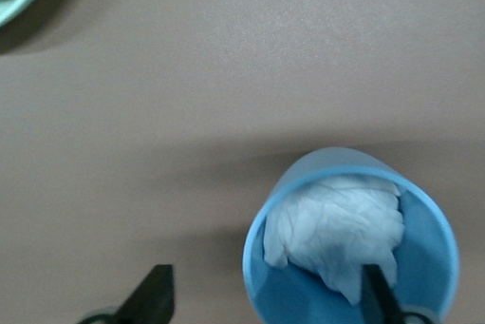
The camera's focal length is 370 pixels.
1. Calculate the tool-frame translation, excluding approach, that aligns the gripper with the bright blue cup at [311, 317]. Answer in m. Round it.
Aligning the claw with the bright blue cup at [311, 317] in gripper coordinates takes 0.02 metres right and 0.03 metres down.
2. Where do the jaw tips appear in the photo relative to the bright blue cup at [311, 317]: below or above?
The jaw tips appear above the bright blue cup at [311, 317] in the photo.
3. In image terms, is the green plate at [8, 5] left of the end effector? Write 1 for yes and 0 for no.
1
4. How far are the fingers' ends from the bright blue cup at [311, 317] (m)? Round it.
About 0.04 metres from the bright blue cup at [311, 317].
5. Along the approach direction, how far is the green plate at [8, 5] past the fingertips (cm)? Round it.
Roughly 4 centimetres.
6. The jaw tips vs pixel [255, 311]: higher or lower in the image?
In the image, the jaw tips appear higher than pixel [255, 311].
